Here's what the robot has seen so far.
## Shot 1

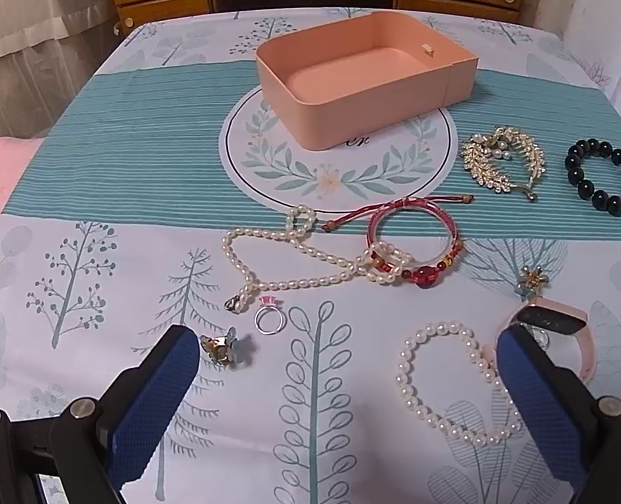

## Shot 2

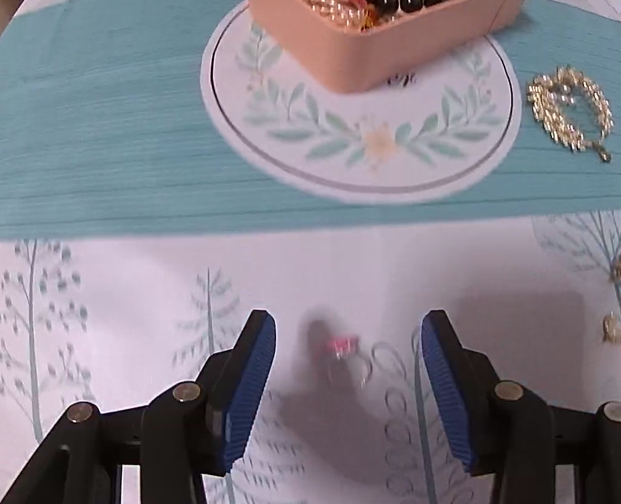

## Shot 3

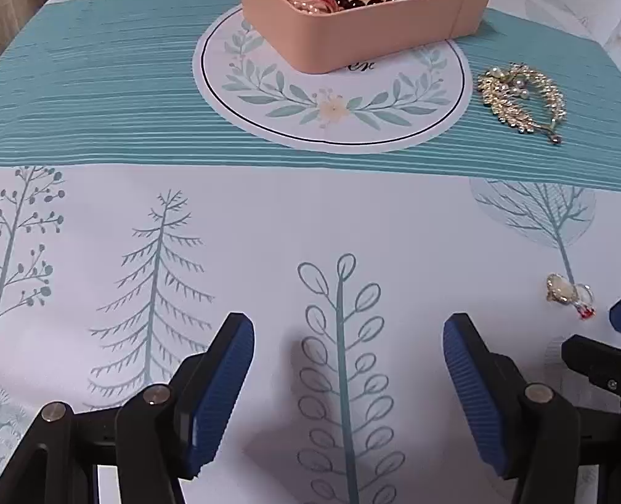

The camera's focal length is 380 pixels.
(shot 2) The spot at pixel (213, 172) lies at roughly 18.1 centimetres from the camera.
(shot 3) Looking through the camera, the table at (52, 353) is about 14.7 centimetres away.
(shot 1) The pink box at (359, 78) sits 34.9 centimetres from the camera.
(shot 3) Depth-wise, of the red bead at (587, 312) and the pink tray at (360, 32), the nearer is the red bead.
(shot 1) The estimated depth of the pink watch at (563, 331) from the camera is 19.5 centimetres.
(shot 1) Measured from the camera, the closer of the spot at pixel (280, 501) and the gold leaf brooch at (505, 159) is the spot at pixel (280, 501).
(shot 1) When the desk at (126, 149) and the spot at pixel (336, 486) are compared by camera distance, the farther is the desk at (126, 149).
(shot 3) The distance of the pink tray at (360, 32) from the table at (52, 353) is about 25.4 centimetres.
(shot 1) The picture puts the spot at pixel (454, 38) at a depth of 39.9 centimetres.
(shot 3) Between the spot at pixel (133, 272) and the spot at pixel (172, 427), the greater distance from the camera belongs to the spot at pixel (133, 272).
